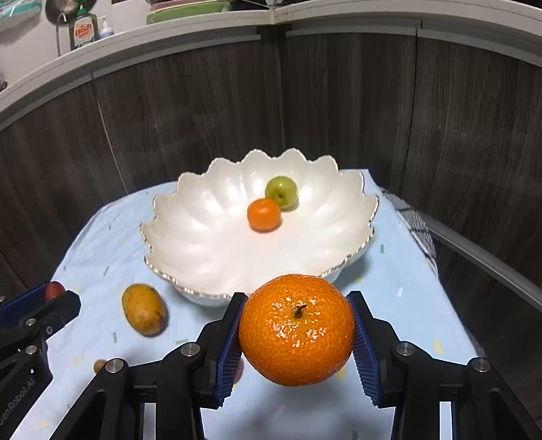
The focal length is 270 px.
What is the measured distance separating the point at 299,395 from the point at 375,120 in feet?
1.465

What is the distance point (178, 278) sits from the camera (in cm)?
26.9

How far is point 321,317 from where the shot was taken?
8.4 centimetres

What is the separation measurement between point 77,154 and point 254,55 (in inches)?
18.12

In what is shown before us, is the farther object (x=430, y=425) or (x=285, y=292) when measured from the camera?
(x=285, y=292)

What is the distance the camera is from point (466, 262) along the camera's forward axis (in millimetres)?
369

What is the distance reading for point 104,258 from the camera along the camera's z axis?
1.155ft

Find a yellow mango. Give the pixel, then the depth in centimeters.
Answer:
(144,308), 24.2 centimeters

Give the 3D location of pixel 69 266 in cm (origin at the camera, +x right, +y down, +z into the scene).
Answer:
(-33.3, 7.1, 33.7)

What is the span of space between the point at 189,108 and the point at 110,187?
0.824ft

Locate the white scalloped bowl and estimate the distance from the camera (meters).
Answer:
(181, 234), 0.346 meters

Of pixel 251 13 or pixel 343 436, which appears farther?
pixel 251 13

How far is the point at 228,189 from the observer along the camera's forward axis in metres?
0.413

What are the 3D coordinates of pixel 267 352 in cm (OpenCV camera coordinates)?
(-0.2, 4.4, 8.1)

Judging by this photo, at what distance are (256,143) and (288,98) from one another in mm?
146

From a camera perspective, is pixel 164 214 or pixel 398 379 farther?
pixel 164 214

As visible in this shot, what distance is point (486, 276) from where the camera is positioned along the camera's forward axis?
33.4cm

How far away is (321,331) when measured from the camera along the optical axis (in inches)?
3.19

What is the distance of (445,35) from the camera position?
0.797 ft
